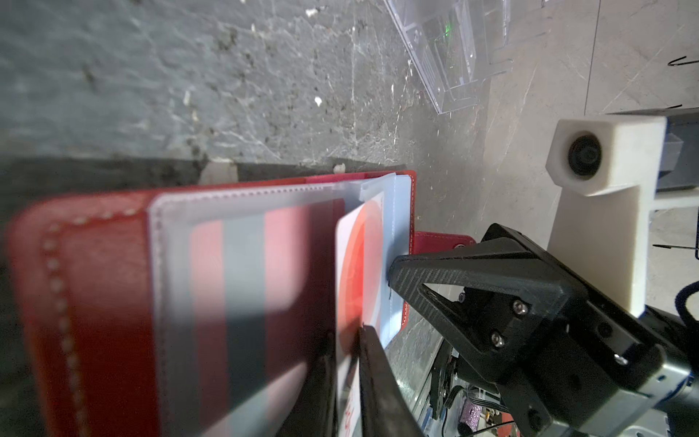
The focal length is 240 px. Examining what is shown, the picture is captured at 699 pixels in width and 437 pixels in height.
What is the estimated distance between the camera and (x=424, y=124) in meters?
0.19

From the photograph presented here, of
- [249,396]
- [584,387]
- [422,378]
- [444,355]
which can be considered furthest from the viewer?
[444,355]

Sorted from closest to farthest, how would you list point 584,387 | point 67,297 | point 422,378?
point 67,297, point 584,387, point 422,378

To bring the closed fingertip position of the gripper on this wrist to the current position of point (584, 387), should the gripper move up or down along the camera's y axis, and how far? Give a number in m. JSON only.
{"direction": "down", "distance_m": 0.024}

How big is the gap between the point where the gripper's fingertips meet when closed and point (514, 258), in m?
0.10

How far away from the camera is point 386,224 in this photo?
12.6 centimetres

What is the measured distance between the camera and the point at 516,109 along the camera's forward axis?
57.5 centimetres

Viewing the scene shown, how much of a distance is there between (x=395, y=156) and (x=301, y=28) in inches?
3.45

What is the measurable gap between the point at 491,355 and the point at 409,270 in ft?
0.20

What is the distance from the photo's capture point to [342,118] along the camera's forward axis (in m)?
0.10

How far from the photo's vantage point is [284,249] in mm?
69

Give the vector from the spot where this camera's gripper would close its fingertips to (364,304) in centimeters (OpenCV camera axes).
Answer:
(0.8, -1.1, 1.2)

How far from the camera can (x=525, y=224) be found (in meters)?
0.58

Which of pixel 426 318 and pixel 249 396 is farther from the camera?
pixel 426 318

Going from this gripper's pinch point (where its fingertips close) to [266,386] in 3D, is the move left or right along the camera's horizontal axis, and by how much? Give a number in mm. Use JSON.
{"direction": "left", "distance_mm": 23}

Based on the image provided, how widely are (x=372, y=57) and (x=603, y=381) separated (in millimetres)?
166

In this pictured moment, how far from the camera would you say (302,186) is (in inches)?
2.90

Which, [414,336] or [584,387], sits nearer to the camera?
[584,387]

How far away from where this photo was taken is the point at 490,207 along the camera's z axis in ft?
2.03

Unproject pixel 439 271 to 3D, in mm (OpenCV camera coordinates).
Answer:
(47, 31, 127)

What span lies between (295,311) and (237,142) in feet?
0.16

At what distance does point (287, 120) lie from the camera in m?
0.08

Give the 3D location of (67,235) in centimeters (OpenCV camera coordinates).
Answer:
(-4.2, 0.4, 3.7)

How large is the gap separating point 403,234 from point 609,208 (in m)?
0.09

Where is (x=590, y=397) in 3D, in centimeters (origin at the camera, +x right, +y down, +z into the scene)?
(10.4, 7.7, 10.6)

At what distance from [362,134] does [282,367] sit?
0.301ft

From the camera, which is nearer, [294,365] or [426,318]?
[294,365]
